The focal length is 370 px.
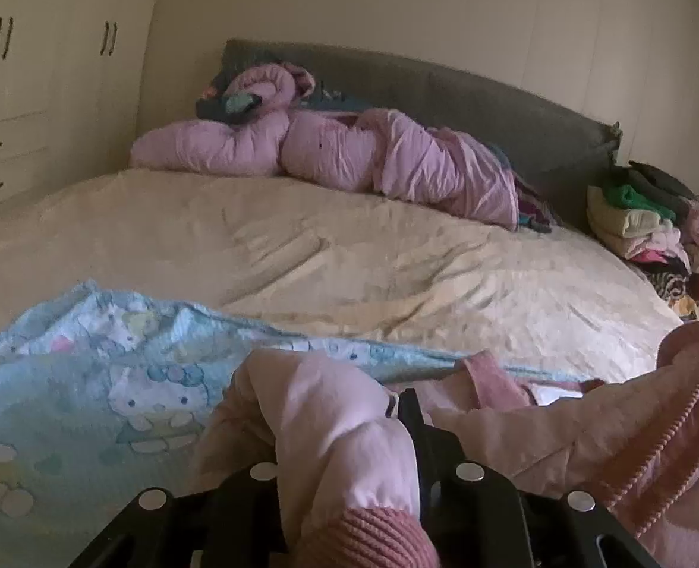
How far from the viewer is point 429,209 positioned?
1090 millimetres

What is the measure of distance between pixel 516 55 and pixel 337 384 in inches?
82.89

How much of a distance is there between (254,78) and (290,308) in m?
1.13

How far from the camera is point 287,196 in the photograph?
0.96m

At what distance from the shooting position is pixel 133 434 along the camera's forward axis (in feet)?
0.76

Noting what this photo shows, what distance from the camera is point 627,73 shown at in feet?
4.58

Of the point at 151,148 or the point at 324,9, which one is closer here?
the point at 151,148

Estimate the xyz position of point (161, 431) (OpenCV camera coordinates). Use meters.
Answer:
(-0.148, 0.111, 0.242)

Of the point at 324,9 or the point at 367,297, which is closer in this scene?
the point at 367,297

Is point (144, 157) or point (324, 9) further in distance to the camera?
point (324, 9)

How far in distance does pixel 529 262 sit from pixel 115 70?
7.847ft

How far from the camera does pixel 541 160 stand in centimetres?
151.5

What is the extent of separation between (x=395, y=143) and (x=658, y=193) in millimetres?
1178

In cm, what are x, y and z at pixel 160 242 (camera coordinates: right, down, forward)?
(-33.3, -7.9, 58.2)

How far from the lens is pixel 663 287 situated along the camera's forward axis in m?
1.07

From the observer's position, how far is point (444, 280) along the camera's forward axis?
60.2cm

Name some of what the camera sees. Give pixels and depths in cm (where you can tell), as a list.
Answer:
- pale pink quilted jacket (632, 447): 10.7 cm
- crumpled pink duvet (335, 150): 108.1 cm
- beige bedspread (335, 251): 64.6 cm
- light blue Hello Kitty sheet (38, 412)
- grey headboard (454, 97): 155.0 cm

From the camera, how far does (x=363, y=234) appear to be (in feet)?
2.50
